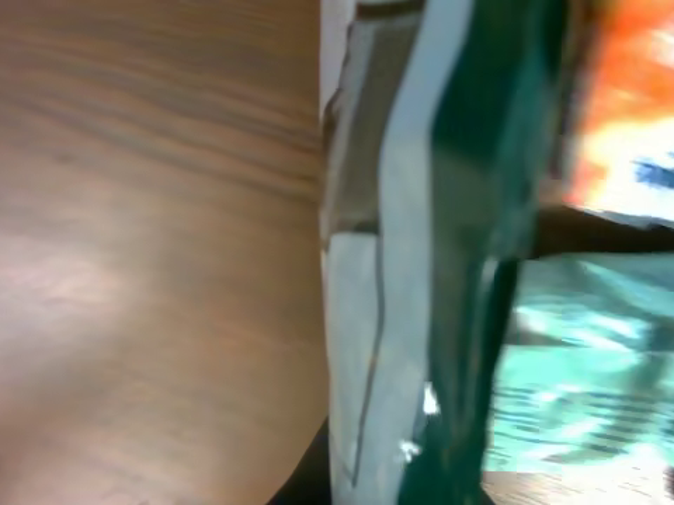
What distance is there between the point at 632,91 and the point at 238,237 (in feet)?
0.481

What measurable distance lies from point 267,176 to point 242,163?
0.012 meters

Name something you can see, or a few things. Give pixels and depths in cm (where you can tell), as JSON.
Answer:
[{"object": "teal packet", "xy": [621, 379], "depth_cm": 12.3}, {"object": "green packet", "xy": [473, 239]}]

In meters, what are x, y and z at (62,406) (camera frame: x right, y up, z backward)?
(-0.148, -0.083, -0.260)

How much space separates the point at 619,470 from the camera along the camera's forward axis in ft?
0.528

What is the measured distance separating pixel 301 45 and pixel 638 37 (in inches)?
4.15

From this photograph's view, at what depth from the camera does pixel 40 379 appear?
259 millimetres

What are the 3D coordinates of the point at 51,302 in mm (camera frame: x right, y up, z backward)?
(-142, -25, -239)

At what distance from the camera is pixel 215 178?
188mm

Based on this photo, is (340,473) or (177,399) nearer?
(340,473)

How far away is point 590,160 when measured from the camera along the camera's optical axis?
118 millimetres

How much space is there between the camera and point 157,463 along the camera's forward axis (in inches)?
9.77

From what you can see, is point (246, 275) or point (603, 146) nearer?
point (603, 146)

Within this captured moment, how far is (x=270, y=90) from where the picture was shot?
0.170 m

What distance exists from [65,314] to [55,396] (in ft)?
0.176

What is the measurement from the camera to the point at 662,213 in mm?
115

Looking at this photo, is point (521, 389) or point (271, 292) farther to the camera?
point (271, 292)

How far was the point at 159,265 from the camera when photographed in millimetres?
210
